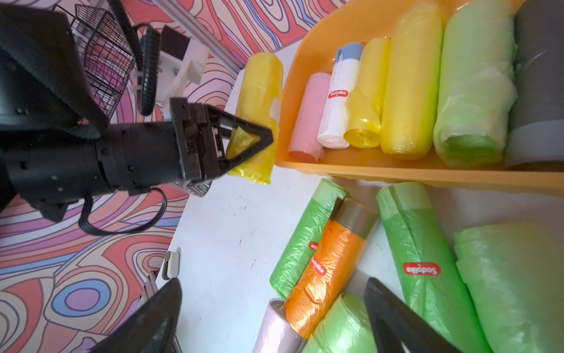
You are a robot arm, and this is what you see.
Suppose the orange roll at (335,258) and the pale green roll at (476,91) swapped positions. From the camera's view, which side of the pale green roll at (476,91) would the orange roll at (335,258) sit on, right or left?
Answer: right
With y growing downward, would a filter keeping objects whose y is smaller than the y of the pale green roll at (476,91) keep the orange roll at (335,258)?
Answer: no
If the aim is to nudge the pale green roll at (476,91) so it ends up nearer the orange roll at (335,258), should the gripper contact the pale green roll at (476,91) on its right or left side from the camera's perspective?
Answer: right
